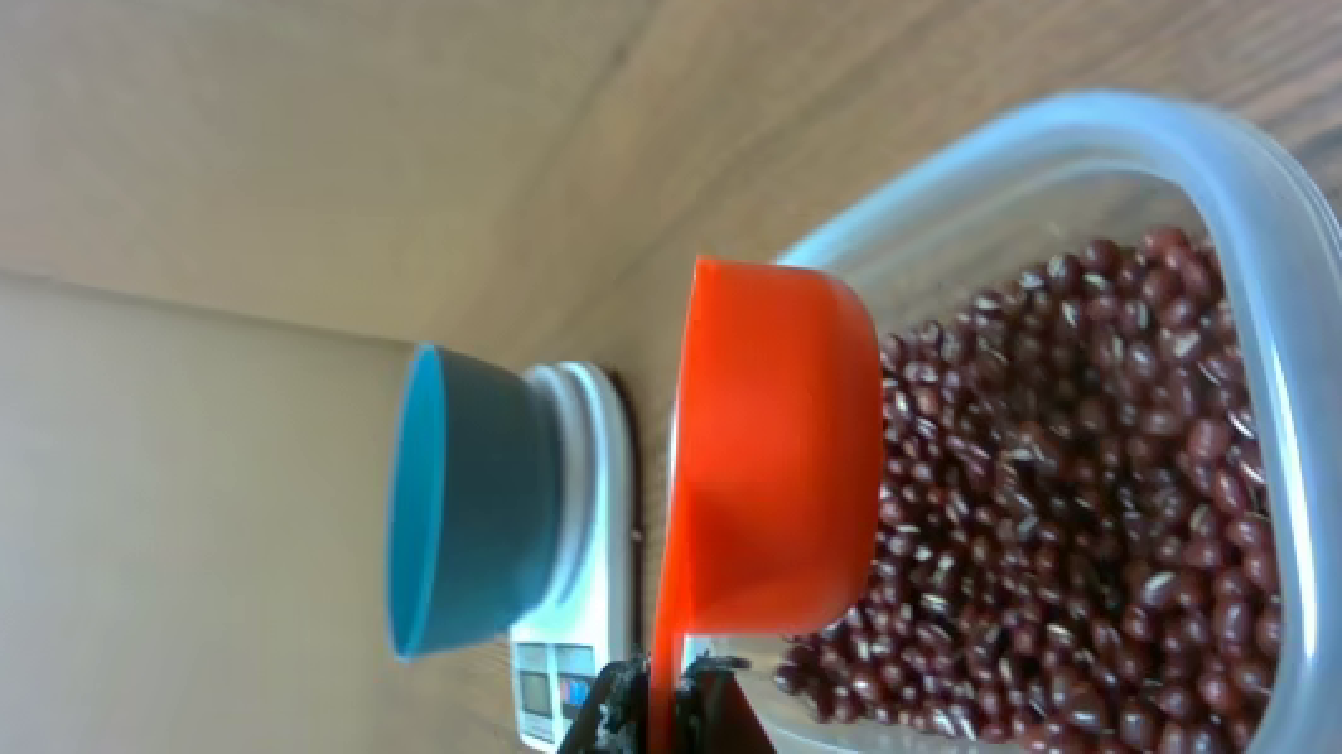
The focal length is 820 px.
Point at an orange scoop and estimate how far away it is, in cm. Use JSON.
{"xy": [778, 412], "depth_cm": 11.1}
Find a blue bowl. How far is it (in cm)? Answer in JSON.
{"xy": [475, 465], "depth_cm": 37.6}
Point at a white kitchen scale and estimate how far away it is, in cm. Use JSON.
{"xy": [576, 629], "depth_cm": 42.2}
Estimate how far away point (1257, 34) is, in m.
0.17
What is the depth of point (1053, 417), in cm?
16.5
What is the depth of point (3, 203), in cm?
78.0
